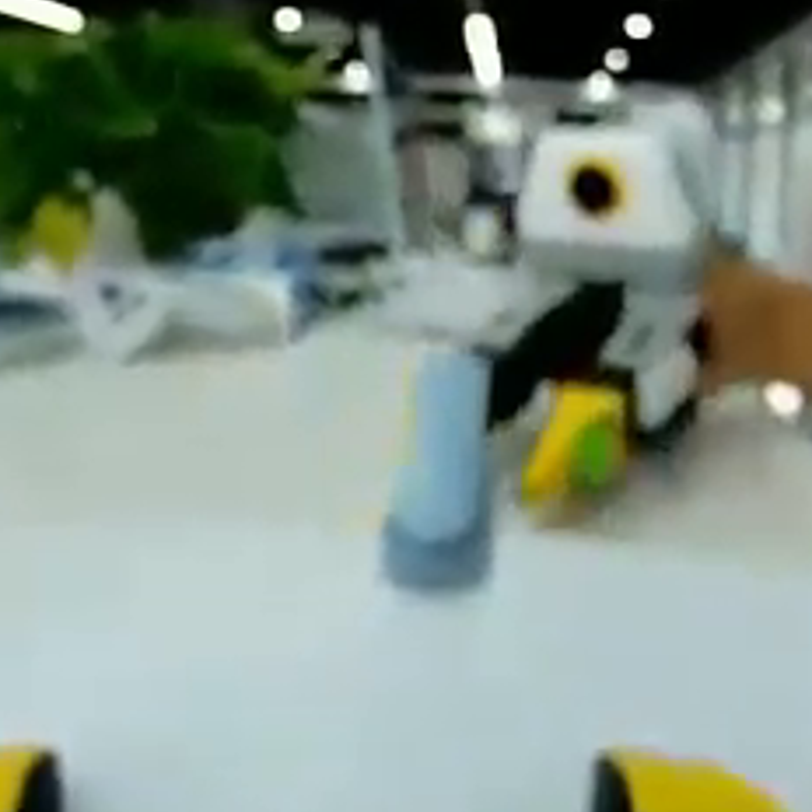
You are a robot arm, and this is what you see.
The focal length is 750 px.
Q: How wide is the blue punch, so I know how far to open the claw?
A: 0.025 meters
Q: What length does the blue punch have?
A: 0.065 meters
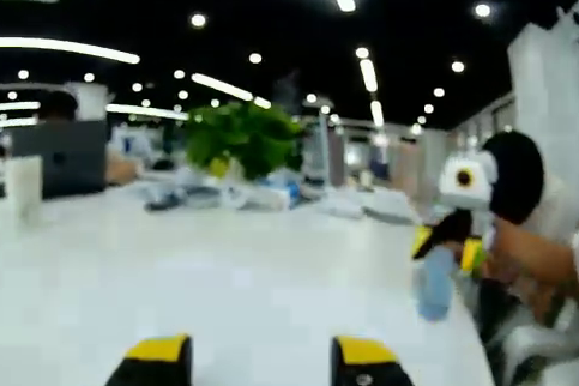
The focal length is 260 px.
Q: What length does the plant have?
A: 0.296 meters
